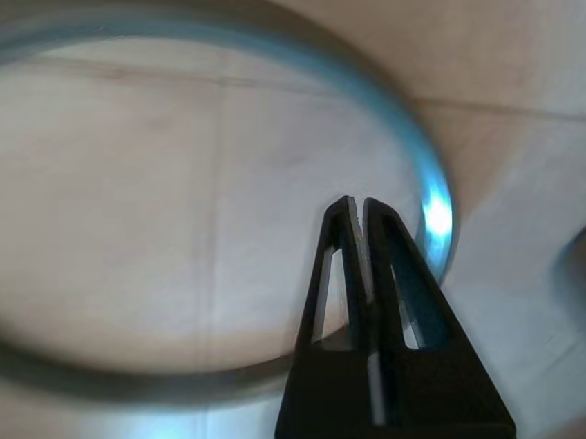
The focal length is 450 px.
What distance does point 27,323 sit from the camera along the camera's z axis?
245mm

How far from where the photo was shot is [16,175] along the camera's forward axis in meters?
0.179

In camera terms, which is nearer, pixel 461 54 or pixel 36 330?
pixel 461 54

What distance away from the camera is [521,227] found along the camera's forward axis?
0.246 meters

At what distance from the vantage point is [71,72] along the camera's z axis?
15.4 centimetres

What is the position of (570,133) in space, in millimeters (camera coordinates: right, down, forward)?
(133, -41, 203)

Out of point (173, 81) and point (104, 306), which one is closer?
point (173, 81)

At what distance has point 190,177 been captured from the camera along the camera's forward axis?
0.628ft

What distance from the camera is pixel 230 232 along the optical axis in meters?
0.219

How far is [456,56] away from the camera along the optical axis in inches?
6.55

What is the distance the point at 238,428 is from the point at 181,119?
0.973 ft

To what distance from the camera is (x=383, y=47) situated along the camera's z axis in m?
0.161

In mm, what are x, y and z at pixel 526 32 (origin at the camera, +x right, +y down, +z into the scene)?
(89, -71, 162)

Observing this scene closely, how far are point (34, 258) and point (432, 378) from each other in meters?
0.197

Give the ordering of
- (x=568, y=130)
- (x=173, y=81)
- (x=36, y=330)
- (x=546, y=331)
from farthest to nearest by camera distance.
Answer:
(x=546, y=331) > (x=36, y=330) > (x=568, y=130) > (x=173, y=81)

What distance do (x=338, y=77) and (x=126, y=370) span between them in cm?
23.2

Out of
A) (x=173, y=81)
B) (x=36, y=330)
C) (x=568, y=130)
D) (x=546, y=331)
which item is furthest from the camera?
(x=546, y=331)

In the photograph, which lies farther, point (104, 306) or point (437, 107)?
point (104, 306)

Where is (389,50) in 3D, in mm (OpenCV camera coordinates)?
(36, -62, 161)

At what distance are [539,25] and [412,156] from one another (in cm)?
7.0

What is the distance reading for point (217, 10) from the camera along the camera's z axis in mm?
146

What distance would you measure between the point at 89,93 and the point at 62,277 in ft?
0.344

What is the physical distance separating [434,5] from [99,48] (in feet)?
0.371
